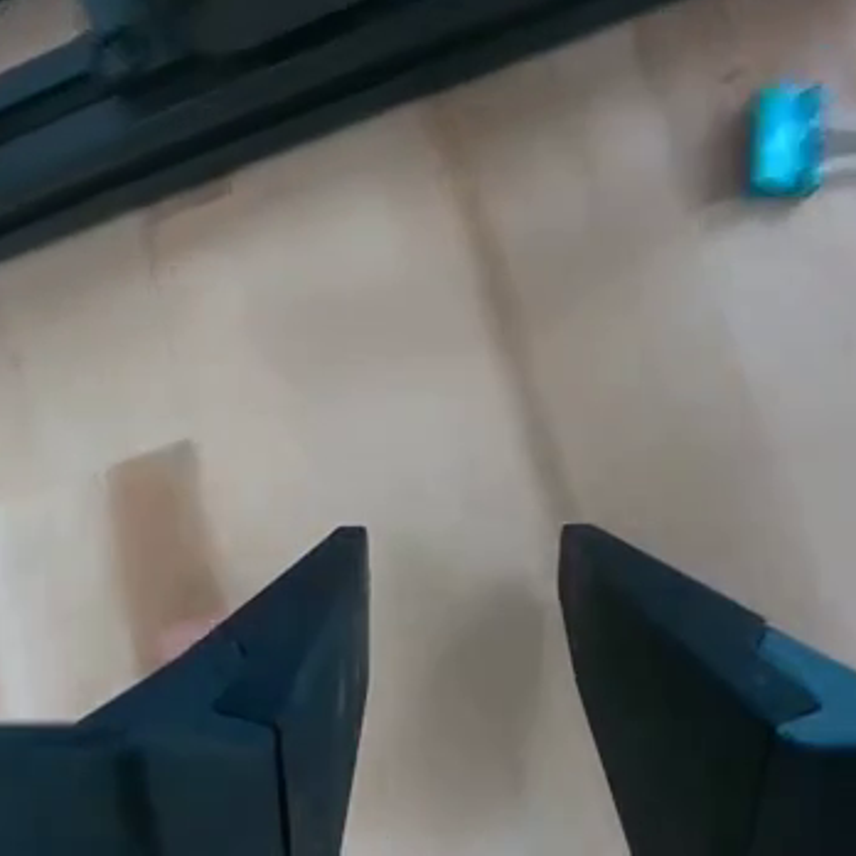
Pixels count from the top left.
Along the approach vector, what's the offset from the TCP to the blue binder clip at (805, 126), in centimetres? ~2.7cm
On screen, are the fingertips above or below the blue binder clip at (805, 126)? below
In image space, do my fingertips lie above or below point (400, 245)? below
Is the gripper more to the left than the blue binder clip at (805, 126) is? yep
